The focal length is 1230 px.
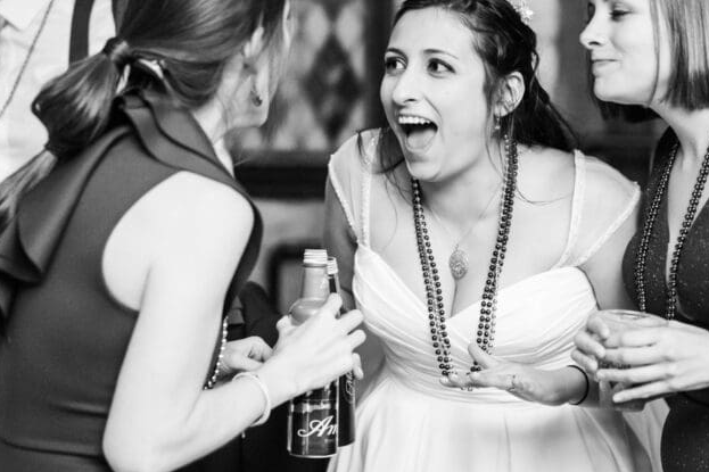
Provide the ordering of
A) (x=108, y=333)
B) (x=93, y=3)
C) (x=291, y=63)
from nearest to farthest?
(x=108, y=333) < (x=93, y=3) < (x=291, y=63)

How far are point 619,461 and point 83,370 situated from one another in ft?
3.95

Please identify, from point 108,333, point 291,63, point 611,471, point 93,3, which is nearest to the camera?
point 108,333

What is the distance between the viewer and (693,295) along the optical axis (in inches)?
77.1

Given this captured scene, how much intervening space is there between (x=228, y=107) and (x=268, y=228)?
290 centimetres

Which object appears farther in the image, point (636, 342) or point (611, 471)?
point (611, 471)

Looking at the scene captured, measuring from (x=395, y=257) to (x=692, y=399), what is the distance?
73 cm

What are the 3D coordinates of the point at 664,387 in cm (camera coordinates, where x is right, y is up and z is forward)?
(45, -22, 177)

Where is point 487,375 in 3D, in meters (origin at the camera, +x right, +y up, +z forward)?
(0.22, -0.23, 2.04)

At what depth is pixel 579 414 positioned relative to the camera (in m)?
2.36

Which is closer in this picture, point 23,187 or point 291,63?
point 23,187

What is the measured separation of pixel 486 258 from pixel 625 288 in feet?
0.93

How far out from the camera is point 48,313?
1.54 metres

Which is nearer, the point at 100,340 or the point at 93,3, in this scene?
the point at 100,340

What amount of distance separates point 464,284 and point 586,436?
0.38 meters

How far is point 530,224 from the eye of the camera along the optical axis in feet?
8.02

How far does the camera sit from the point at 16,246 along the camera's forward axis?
1568mm

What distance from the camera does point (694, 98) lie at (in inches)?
79.0

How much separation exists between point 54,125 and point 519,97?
1.20 m

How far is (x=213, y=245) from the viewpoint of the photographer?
147cm

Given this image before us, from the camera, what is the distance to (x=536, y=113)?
2555mm

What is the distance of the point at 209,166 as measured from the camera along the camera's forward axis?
1531 millimetres

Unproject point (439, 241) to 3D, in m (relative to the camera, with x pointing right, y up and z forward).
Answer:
(0.17, -0.01, 2.49)
